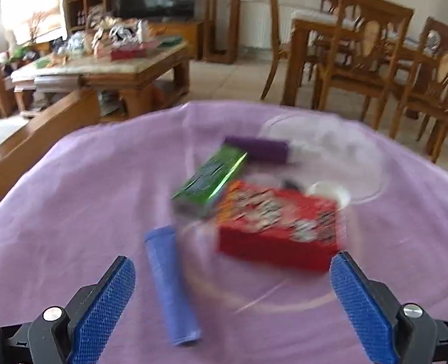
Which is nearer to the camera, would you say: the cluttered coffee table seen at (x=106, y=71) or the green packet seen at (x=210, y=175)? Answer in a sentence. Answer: Between the cluttered coffee table seen at (x=106, y=71) and the green packet seen at (x=210, y=175), the lens is nearest to the green packet.
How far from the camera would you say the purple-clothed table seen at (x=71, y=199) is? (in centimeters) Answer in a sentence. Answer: In this image, the depth of the purple-clothed table seen at (x=71, y=199) is roughly 23.7 cm.
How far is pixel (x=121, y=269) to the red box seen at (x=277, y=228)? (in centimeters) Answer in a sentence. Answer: distance from pixel (x=121, y=269) to the red box seen at (x=277, y=228) is roughly 11.4 cm
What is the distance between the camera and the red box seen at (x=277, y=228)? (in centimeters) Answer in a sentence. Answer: From where the picture was taken, the red box seen at (x=277, y=228) is about 18.3 cm away.
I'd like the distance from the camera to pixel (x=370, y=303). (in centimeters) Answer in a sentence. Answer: In camera coordinates, pixel (x=370, y=303) has a depth of 7.0 cm.
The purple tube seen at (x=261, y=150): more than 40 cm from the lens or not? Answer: No.
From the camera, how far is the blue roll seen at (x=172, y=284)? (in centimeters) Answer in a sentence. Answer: From where the picture was taken, the blue roll seen at (x=172, y=284) is about 17.5 cm away.
